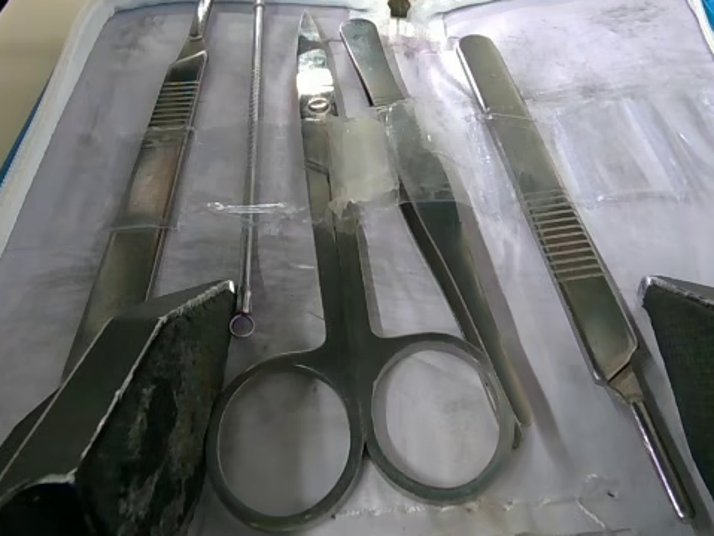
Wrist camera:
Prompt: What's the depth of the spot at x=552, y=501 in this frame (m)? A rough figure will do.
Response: About 0.08 m

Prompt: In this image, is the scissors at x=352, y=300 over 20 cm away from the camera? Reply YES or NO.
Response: NO

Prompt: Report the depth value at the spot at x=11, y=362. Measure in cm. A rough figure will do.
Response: About 9 cm

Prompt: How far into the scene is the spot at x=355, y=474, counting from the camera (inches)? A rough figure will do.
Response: About 3 in

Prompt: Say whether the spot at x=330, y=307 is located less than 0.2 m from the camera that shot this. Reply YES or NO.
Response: YES

